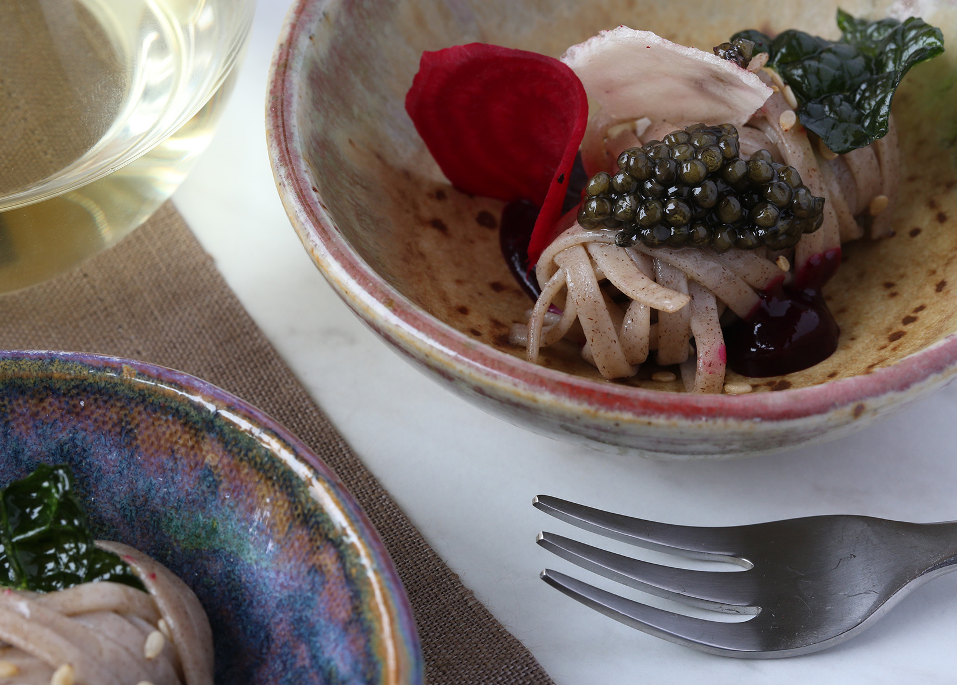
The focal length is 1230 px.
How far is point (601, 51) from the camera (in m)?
0.230
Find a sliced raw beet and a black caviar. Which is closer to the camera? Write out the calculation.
Sliced raw beet: pixel (501, 126), depth ≈ 24.9 cm
Black caviar: pixel (700, 194), depth ≈ 21.1 cm
Comparison: 21.1 < 24.9
Answer: black caviar
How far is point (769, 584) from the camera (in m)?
0.208
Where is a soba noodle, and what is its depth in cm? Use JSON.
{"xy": [698, 273], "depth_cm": 22.3}
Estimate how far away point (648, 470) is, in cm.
23.2
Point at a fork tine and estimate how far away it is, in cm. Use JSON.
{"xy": [659, 620], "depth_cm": 20.6}
